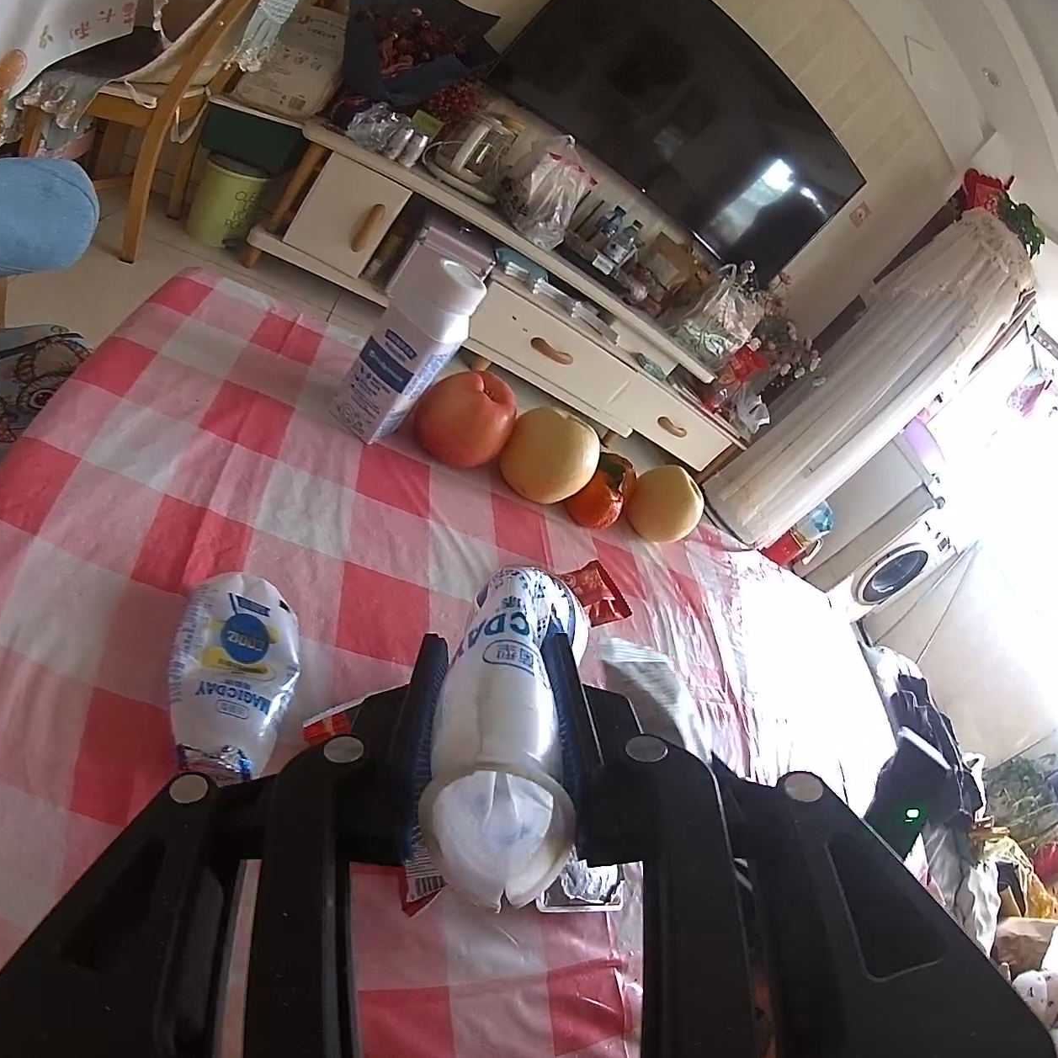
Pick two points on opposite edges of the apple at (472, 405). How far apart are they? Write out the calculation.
Real size ≈ 7.9 cm
Opposite edges: (437, 460), (493, 373)
Size in the image = √((493 − 437)² + (460 − 373)²) = 103 px
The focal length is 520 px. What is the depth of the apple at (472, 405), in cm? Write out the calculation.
Distance from the camera = focal length × real size ÷ size in the image = 520 × 7.9 ÷ 103 = 39.9 cm
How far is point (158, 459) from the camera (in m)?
0.24
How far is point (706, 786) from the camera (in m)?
0.06
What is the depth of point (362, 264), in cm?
122.1
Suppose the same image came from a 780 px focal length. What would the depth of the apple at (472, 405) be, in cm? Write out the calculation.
Distance from the camera = focal length × real size ÷ size in the image = 780 × 7.9 ÷ 103 = 59.8 cm
